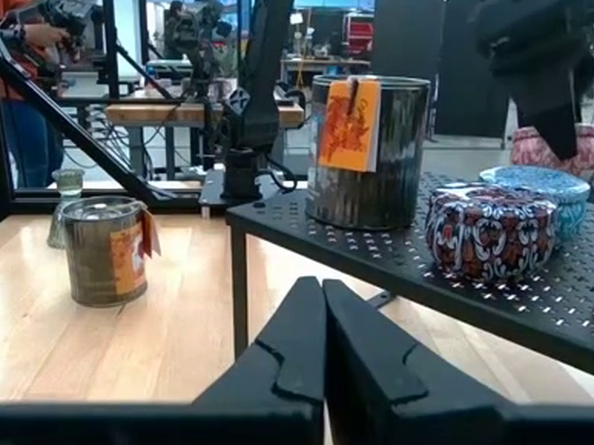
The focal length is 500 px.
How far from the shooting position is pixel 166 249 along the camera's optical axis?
2.051 ft

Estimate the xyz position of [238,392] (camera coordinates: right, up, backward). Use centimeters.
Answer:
(-0.7, -2.0, -6.0)

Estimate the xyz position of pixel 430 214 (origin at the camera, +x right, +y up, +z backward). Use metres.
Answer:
(0.077, 0.005, -0.290)

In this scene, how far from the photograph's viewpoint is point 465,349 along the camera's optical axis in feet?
1.450

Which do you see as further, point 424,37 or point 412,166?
point 424,37

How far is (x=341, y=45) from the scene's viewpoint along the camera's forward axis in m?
3.691

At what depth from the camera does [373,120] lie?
0.312 metres

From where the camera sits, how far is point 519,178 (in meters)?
0.319

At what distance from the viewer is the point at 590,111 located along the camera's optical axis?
34.6cm

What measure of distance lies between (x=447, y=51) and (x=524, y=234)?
350.8 cm

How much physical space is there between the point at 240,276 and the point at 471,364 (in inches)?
8.30

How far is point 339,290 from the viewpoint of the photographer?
98 millimetres

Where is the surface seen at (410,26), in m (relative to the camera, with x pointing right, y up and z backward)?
(0.766, 1.323, -3.379)

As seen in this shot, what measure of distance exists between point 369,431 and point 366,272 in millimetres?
222

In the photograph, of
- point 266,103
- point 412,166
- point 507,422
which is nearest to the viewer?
point 507,422

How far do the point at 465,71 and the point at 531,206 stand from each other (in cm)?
348.5

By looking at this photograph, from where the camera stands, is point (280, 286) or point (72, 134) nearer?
point (280, 286)

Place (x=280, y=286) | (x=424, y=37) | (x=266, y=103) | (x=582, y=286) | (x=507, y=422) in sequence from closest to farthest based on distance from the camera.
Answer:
(x=507, y=422) < (x=582, y=286) < (x=280, y=286) < (x=266, y=103) < (x=424, y=37)

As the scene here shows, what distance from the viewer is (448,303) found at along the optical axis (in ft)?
0.843

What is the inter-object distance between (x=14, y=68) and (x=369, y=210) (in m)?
0.611

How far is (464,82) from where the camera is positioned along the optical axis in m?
3.464
